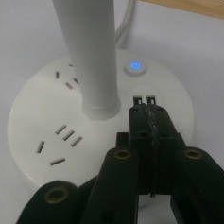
How far off is the lamp stem located at <88, 55> from the spot at <66, 94>?
A. 31 centimeters
B. 6 centimeters
C. 14 centimeters
=> B
Can you tell if the spot at <1, 133> is closer to the camera than the spot at <40, 165>?
A. No
B. Yes
=> A
What's the distance from my viewpoint to the blue-lit power button located at <135, 68>?
A. 5 centimeters
B. 25 centimeters
C. 8 centimeters
D. 14 centimeters
=> D
In the actual world, the spot at <201, 69> is how far from the blue-lit power button located at <135, 68>?
A. 15 centimeters
B. 4 centimeters
C. 8 centimeters
D. 2 centimeters
=> C
Checking: how far is the lamp stem located at <88, 55> from my camera right now?
A. 14 centimeters
B. 24 centimeters
C. 8 centimeters
D. 4 centimeters
=> C
which of the spot at <98, 33> and the spot at <201, 69> does the camera see from farther away
A. the spot at <98, 33>
B. the spot at <201, 69>
=> B
How much is the distance from the spot at <98, 33> to the spot at <213, 135>?
A. 12 centimeters
B. 5 centimeters
C. 3 centimeters
D. 1 centimeter
=> A
